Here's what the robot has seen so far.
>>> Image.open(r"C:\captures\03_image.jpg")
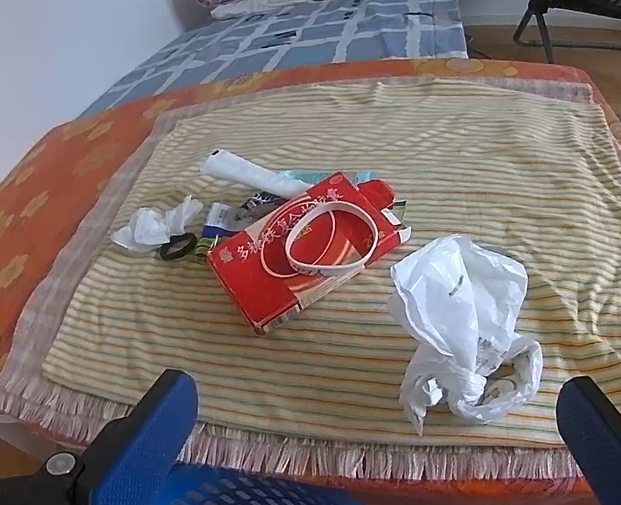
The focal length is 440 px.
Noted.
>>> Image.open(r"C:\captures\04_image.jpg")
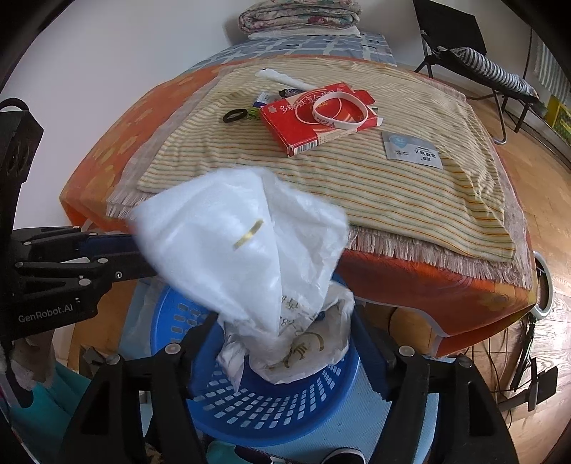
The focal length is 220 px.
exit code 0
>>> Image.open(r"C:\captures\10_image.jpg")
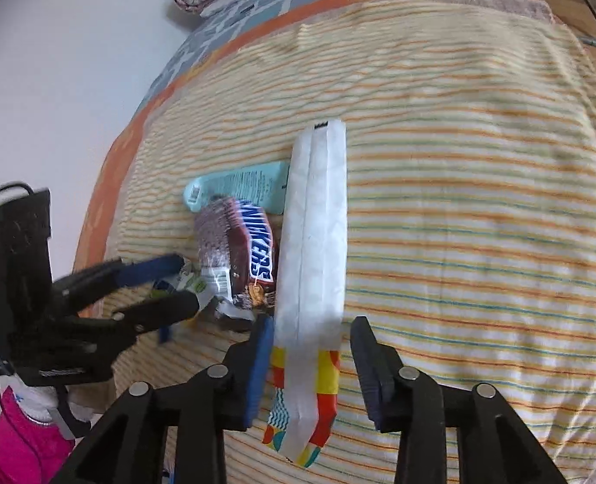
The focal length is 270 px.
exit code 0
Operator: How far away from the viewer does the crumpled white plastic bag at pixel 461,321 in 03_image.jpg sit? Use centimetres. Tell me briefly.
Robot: About 22.2 cm.
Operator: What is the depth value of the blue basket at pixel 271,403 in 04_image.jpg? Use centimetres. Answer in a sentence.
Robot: It's 29.3 cm away.
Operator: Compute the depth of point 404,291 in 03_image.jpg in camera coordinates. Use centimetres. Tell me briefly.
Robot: 20.4 cm, roughly.
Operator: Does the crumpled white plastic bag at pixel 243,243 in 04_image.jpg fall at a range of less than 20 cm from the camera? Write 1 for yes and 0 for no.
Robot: 1
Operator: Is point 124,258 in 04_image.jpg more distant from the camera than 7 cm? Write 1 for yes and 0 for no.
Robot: 1
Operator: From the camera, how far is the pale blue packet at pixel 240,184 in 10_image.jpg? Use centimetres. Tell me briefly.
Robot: About 19.3 cm.
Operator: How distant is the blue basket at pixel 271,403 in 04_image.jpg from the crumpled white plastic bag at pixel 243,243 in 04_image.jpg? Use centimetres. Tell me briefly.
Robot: roughly 32.8 cm
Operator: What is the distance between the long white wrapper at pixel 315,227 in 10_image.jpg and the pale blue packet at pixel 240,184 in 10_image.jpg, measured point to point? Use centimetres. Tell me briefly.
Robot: Estimated: 9.0 cm.
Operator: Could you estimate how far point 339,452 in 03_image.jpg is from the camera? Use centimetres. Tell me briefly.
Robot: Approximately 25.6 cm.
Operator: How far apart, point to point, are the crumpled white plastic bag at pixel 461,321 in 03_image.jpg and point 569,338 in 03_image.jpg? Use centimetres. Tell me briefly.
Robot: roughly 10.8 cm
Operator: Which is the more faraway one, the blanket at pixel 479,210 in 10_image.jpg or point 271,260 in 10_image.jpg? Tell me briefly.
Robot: Looks like point 271,260 in 10_image.jpg.
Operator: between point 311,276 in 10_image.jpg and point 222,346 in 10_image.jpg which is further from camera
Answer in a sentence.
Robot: Point 222,346 in 10_image.jpg is farther.
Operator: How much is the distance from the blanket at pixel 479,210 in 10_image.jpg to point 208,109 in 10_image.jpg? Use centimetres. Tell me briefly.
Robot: Best guess: 30.2 cm.
